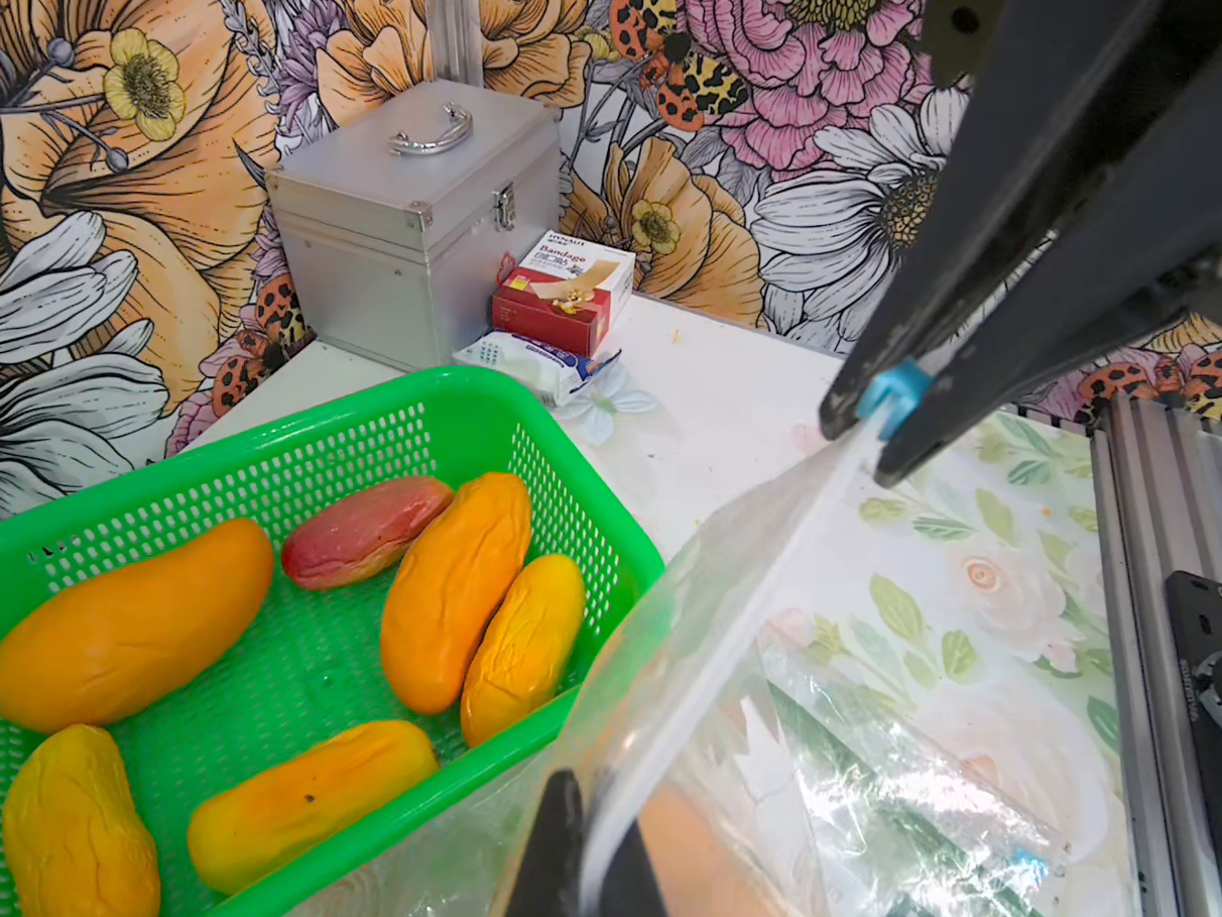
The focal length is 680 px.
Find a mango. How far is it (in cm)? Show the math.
Position in the image: (123, 637)
Edge pixels: (107, 572), (160, 698)
Apparent span = √((160 − 107)² + (698 − 572)²) = 137 px
Physical span ≈ 7.6 cm
Depth = focal length × physical span ÷ apparent span = 680 × 7.6 ÷ 137 = 37.7 cm
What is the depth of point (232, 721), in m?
0.413
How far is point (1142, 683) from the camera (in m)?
0.459
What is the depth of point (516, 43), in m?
0.720
